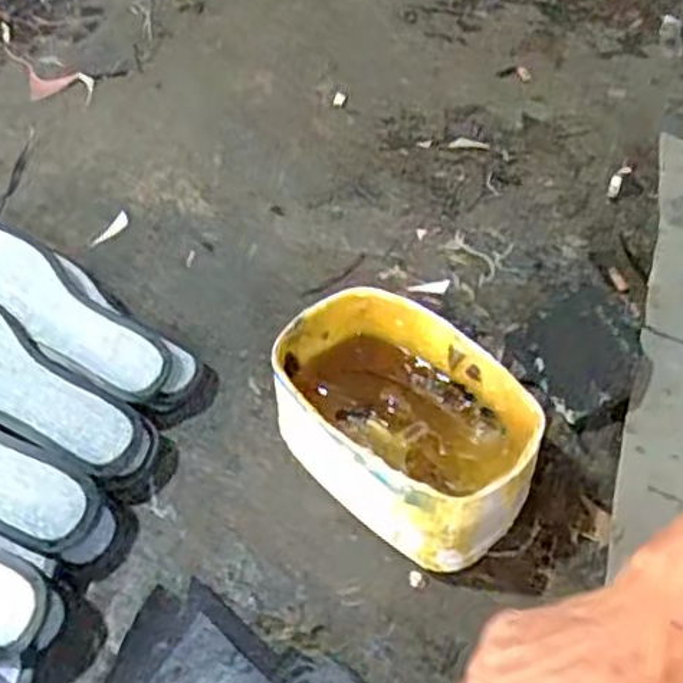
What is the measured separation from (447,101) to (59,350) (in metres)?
0.558

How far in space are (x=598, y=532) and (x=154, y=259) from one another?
481mm

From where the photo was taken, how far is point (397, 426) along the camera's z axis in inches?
23.73

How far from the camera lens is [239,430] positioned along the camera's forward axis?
67.9 cm

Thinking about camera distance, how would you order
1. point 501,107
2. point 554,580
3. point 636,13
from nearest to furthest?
point 554,580 → point 501,107 → point 636,13

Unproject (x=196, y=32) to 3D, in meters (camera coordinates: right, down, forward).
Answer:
(-0.197, -0.420, 1.076)

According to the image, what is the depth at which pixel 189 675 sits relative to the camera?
20.83 inches

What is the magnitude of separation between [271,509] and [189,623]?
0.373 feet

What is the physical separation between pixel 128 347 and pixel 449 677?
35.2 centimetres

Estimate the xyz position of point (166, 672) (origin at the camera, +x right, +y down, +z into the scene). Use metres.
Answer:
(-0.115, 0.215, 0.533)

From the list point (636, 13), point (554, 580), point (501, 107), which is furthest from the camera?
point (636, 13)

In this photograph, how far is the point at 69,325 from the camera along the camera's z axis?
66.7 cm

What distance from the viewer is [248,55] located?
41.03 inches

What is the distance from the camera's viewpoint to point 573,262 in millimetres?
789

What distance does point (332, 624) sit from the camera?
22.82 inches

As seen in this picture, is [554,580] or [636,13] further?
[636,13]

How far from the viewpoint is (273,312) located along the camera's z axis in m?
0.758

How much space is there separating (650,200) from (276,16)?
22.84 inches

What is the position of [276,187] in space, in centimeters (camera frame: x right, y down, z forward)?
(-7.1, -16.8, 87.2)

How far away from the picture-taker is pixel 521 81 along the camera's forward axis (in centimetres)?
98.8

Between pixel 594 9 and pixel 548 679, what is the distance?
0.979 meters

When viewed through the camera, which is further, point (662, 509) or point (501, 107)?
point (501, 107)
